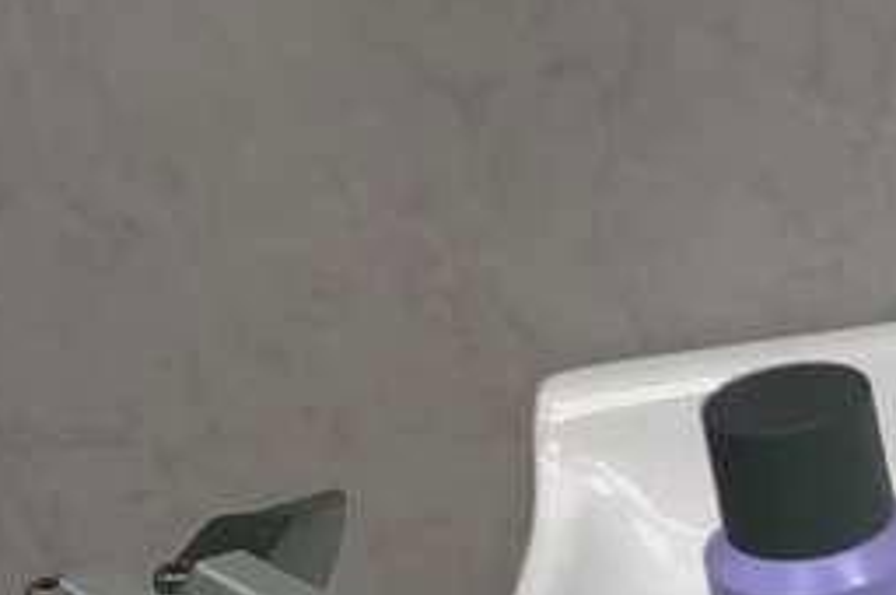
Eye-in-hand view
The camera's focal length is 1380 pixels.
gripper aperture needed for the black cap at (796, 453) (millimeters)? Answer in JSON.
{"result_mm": 31}

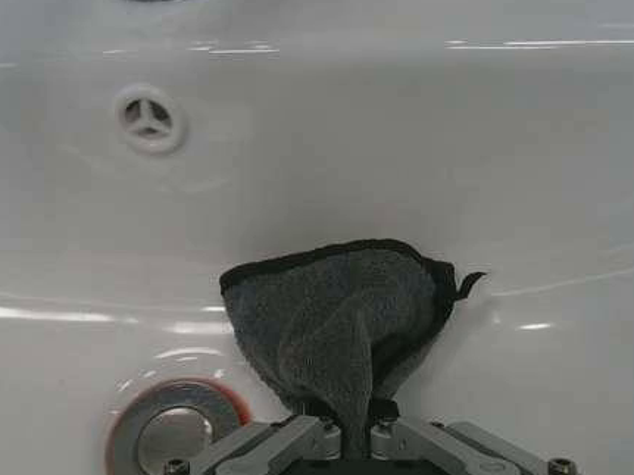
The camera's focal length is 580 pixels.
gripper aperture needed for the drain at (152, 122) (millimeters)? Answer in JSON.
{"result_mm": 26}

